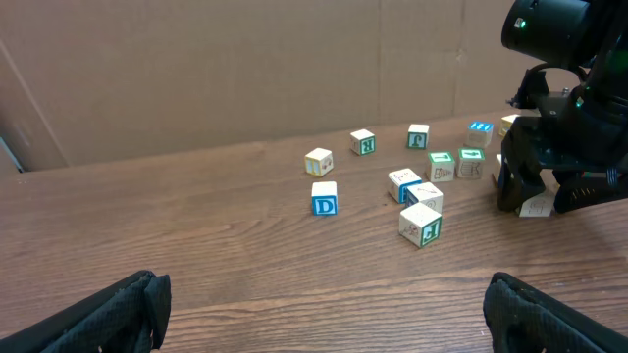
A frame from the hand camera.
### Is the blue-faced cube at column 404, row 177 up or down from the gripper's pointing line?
down

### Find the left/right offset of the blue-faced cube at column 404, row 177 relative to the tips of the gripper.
4.4 in right

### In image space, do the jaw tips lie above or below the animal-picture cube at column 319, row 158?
below

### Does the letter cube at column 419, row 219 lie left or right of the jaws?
right

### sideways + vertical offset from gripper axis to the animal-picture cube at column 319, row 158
0.2 in right, then 4.2 in down

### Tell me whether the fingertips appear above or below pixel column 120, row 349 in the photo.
above

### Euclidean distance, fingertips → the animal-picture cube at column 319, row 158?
14.6 in

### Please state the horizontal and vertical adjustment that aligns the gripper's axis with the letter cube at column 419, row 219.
4.2 in right, then 4.3 in down

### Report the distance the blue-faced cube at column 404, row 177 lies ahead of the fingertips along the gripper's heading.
11.2 in

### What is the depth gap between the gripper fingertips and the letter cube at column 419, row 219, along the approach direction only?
8.0 in

